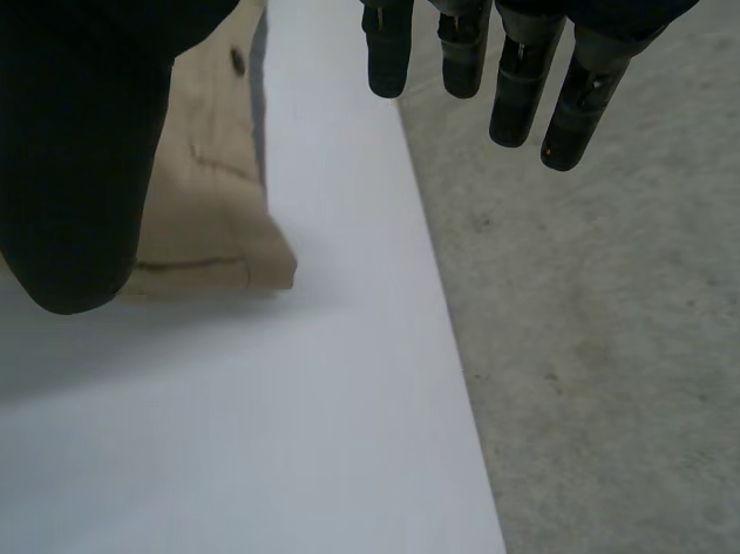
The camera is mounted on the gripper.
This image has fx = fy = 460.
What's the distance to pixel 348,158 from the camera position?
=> Close to 18.3 in.
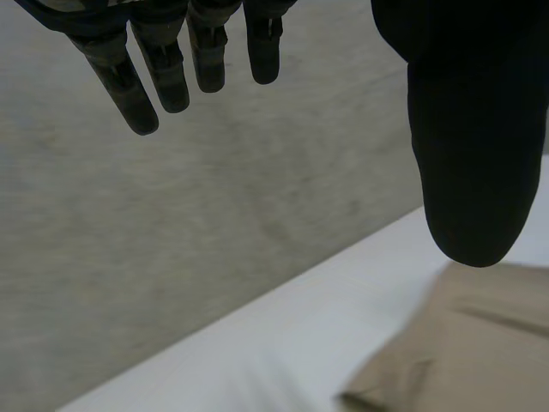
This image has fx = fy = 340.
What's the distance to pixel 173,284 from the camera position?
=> Close to 23.7 in.
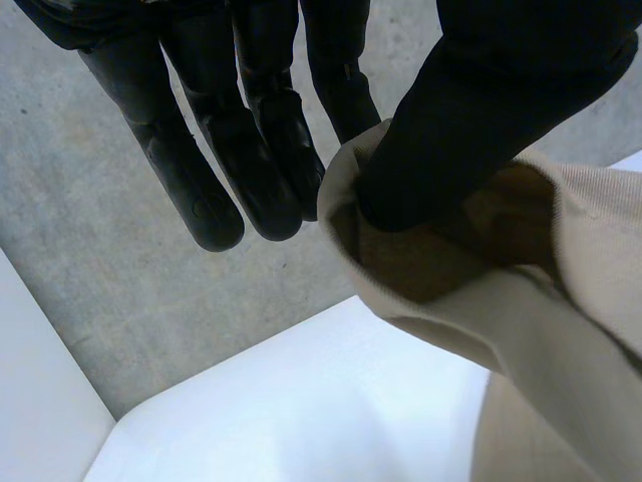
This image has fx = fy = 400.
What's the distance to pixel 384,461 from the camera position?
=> Close to 12.3 in.
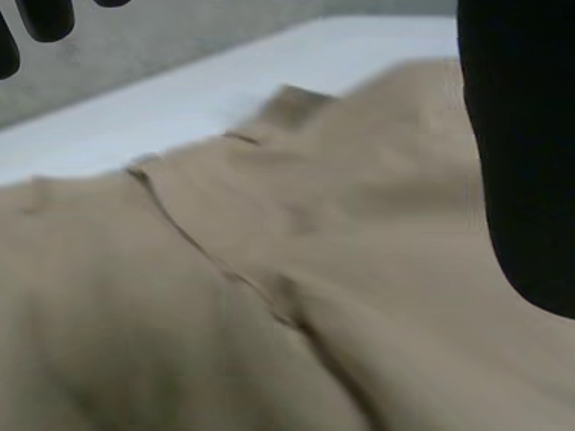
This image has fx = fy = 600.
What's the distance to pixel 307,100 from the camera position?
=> Close to 21.3 in.
